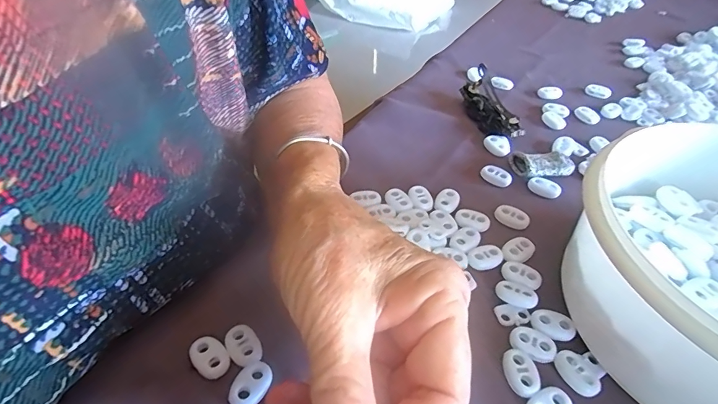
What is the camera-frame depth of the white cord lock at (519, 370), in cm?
19.7
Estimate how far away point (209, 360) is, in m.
0.20
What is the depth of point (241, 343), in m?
0.20
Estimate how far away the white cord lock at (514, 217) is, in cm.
27.3
